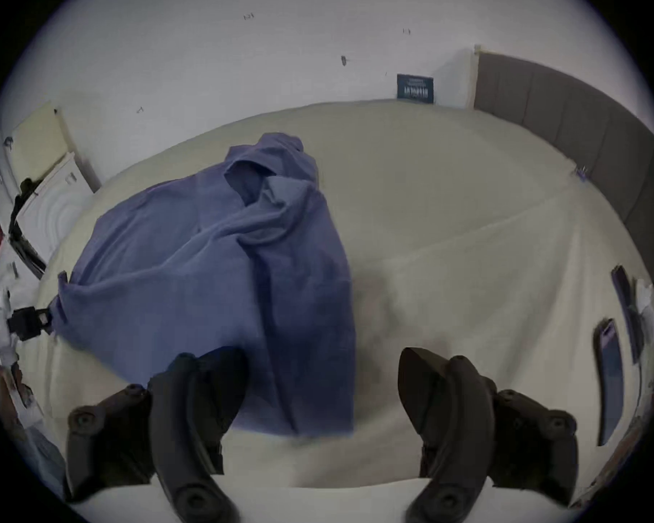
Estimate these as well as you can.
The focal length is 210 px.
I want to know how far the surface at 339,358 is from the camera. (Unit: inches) Its depth is about 4.5 in.
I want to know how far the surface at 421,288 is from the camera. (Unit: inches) Its depth is about 5.5 in.
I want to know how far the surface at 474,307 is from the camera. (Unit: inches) Its depth is about 4.9 in.
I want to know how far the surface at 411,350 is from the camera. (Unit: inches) Its depth is about 3.7 in.
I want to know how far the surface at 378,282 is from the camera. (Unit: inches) Its depth is about 5.8 in.
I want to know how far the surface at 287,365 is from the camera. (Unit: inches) Its depth is about 4.4 in.
